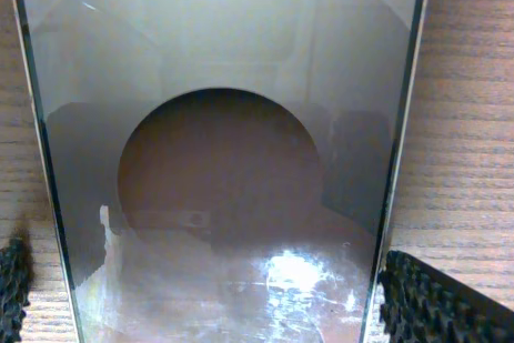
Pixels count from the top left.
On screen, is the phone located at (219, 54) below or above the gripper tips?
Above
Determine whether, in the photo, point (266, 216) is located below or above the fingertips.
Above
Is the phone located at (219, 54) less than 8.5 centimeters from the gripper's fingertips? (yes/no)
Yes
